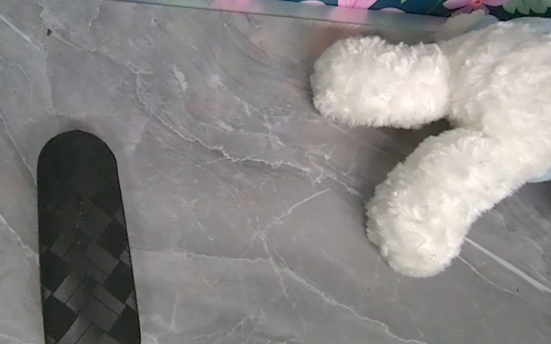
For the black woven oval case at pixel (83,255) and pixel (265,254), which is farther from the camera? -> Pixel (265,254).
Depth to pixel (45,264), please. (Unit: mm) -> 270 millimetres.
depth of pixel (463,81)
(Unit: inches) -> 14.5 inches.
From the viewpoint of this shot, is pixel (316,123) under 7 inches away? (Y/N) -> N.
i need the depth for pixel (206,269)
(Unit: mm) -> 335 millimetres.
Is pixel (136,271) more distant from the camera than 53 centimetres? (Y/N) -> N.
